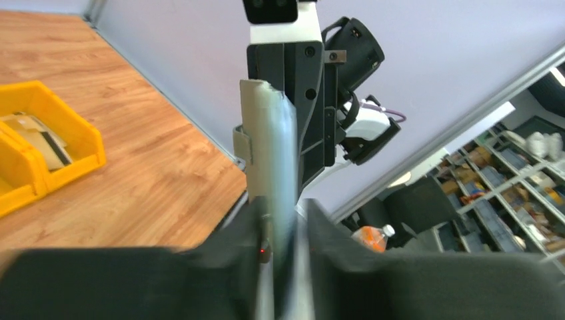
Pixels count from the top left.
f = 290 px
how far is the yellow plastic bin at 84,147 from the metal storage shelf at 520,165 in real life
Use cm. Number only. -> 593.3
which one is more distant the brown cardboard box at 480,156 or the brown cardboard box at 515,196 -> brown cardboard box at 480,156
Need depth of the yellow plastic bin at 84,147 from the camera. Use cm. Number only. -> 54.0
